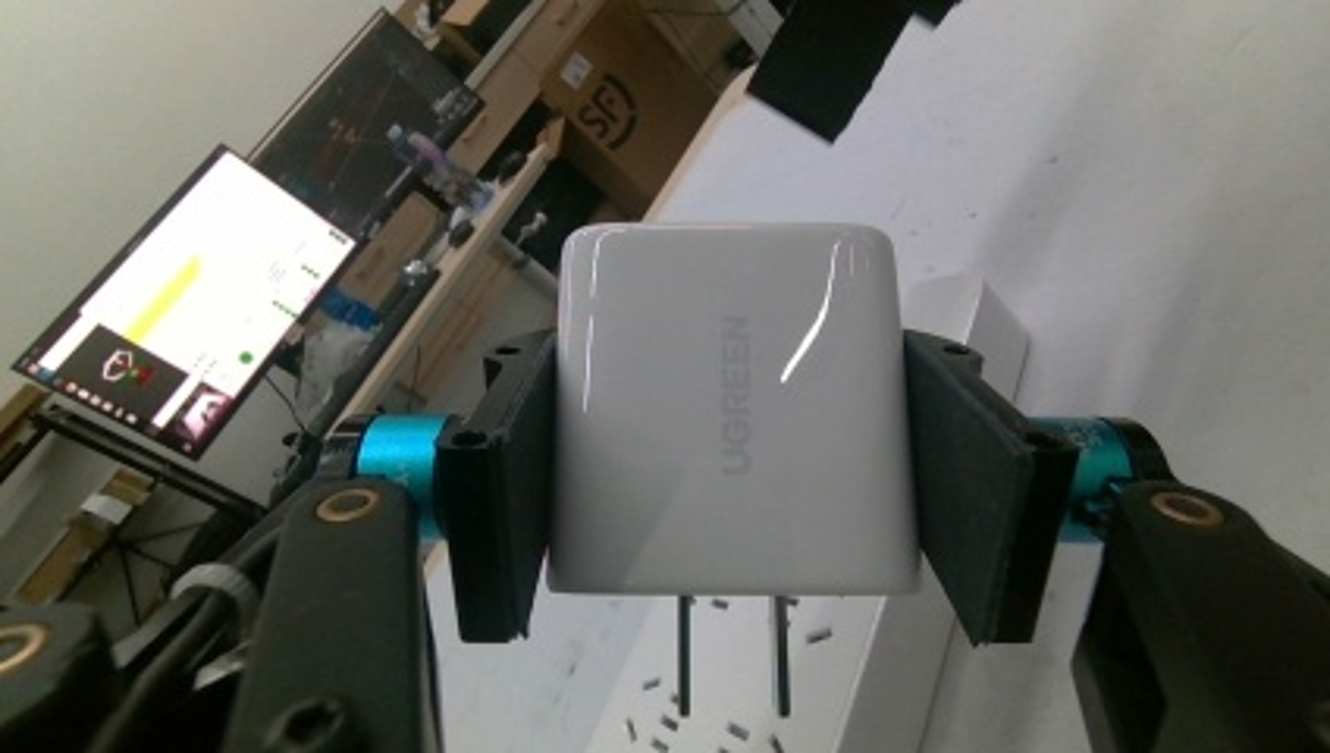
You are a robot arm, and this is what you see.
Edge to edge, how wide is the glossy white plastic charger block at (735, 494) (m)? Number only.
Answer:
0.039
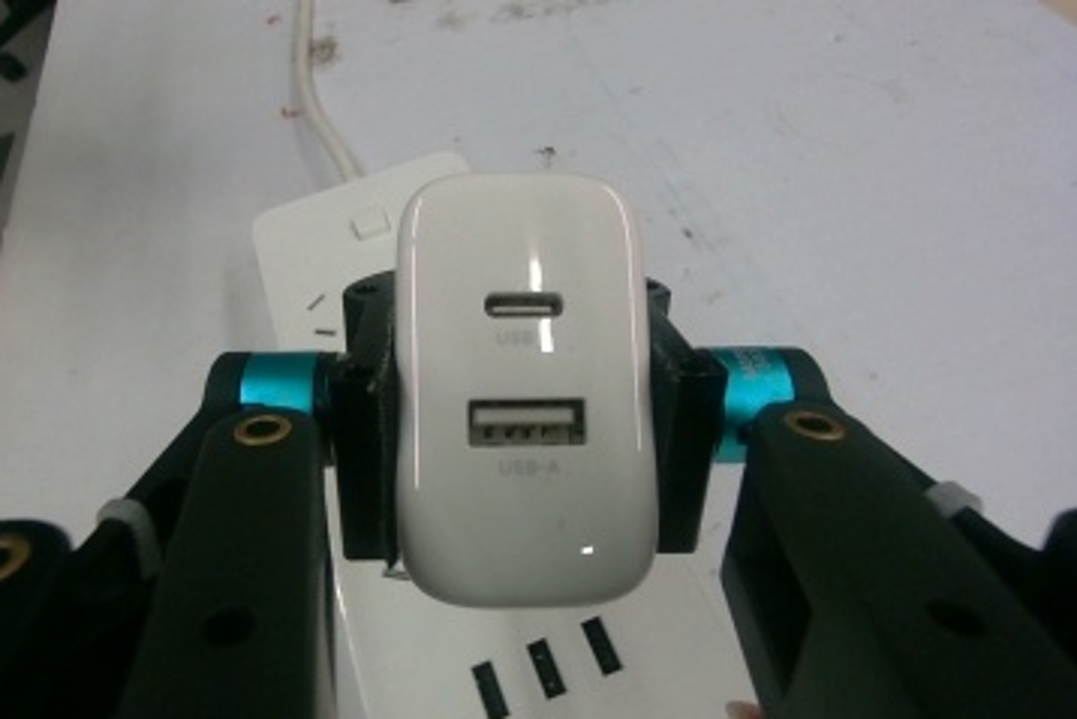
Edge to edge, how wide is the charger at (524, 464) (m)? Number only.
Answer:
0.035
